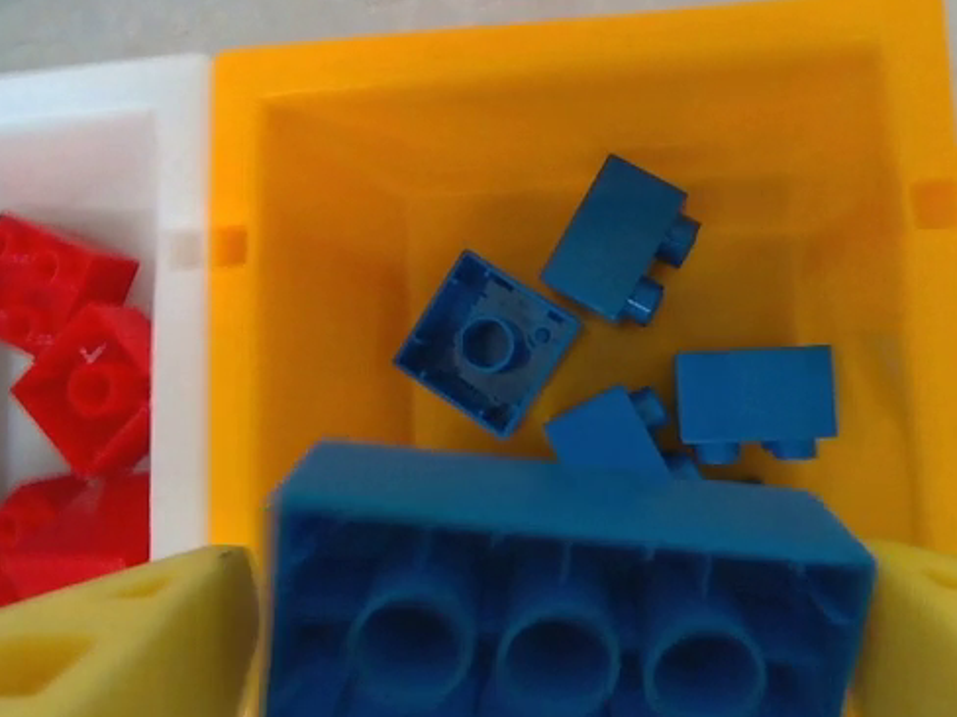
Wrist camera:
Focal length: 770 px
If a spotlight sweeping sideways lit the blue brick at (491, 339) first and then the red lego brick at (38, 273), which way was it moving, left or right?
left
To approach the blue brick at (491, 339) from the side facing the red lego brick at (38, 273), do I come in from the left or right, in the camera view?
left
